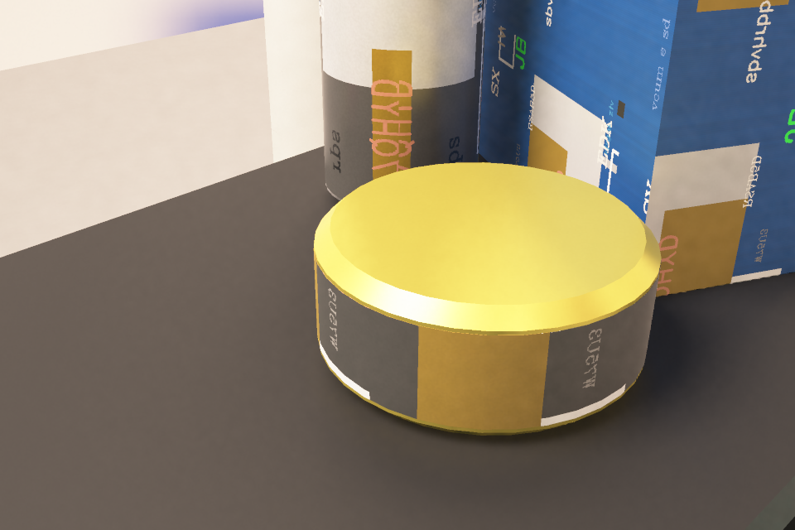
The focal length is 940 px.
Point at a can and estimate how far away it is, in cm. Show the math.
Location: (484, 296)
Endpoints: (315, 298), (654, 298)
Apparent span = 654 − 315 = 339 px
Physical span ≈ 7.9 cm
Distance = focal length × physical span ÷ apparent span = 940 × 7.9 ÷ 339 = 21.9 cm
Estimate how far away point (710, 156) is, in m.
0.25
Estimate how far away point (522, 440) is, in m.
0.21
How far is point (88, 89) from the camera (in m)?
4.30
